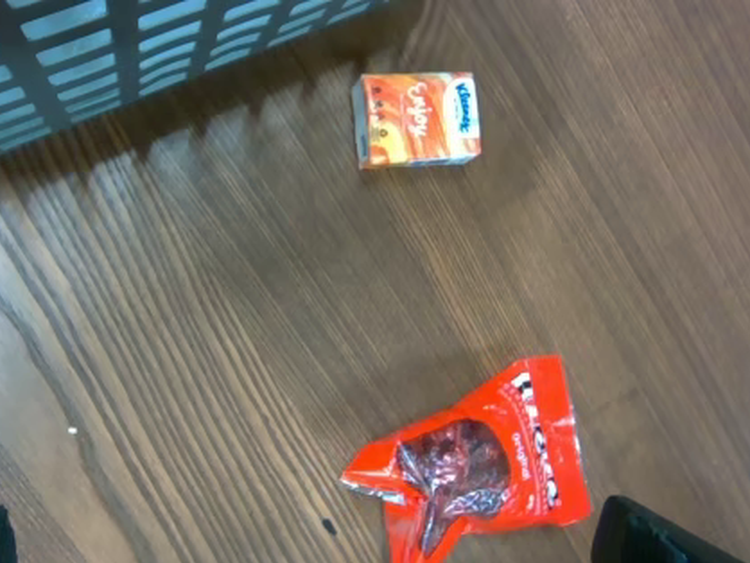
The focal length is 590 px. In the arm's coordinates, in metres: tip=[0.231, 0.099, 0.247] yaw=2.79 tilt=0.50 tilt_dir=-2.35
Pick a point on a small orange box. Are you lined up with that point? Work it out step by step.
Small orange box: pixel (417, 108)
Going straight down, the gripper lands at: (205, 379)
Gap right in the image: about 0.121 m
Gap up in the image: about 0.163 m
Image right, in the arm's axes = (cos(yaw), sin(yaw)) = (cos(2.79), sin(2.79)) = (-0.939, 0.344)
Image up, in the arm's axes = (-sin(yaw), cos(yaw)) = (-0.344, -0.939)
Move = gap right * image right + gap up * image up = 0.121 * (-0.939, 0.344) + 0.163 * (-0.344, -0.939) = (-0.170, -0.111) m
Target = tip + move = (0.231, 0.099) + (-0.170, -0.111) = (0.061, -0.012) m
Distance to move = sqrt((-0.170)^2 + (-0.111)^2) = 0.203 m
Lined up (within 0.02 m)? 0.203 >= 0.02, so no
